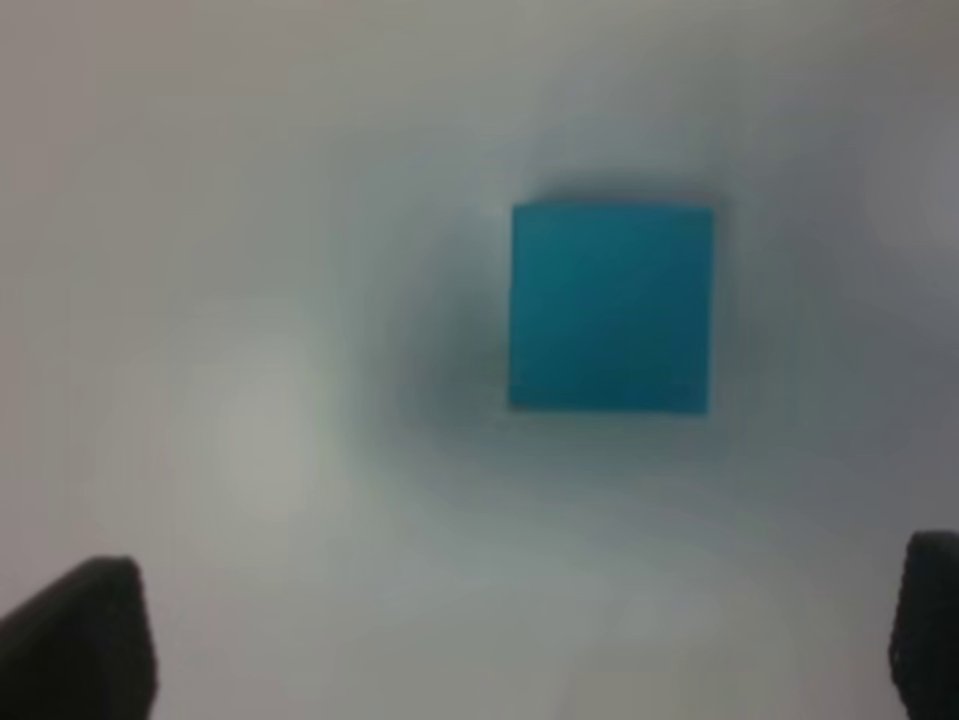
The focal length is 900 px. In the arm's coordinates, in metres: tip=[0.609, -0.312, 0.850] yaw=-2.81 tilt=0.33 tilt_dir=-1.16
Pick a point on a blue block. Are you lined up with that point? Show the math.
Blue block: pixel (610, 291)
Where the gripper would land: (507, 472)
Error right in the picture ≈ 0.019 m
Error up in the picture ≈ 0.041 m
Picture right, in the arm's axes = (cos(yaw), sin(yaw)) = (cos(-2.81), sin(-2.81)) = (-0.946, -0.326)
Picture up, in the arm's axes = (-sin(yaw), cos(yaw)) = (0.326, -0.946)
Move = error right × picture right + error up × picture up = 0.019 × (-0.946, -0.326) + 0.041 × (0.326, -0.946) = (-0.005, -0.045) m
New position = tip + move = (0.609, -0.312) + (-0.005, -0.045) = (0.604, -0.357) m
Distance to move = √((-0.005)² + (-0.045)²) = 0.045 m
Lined up (within 0.02 m)? 0.045 ≥ 0.02, so no
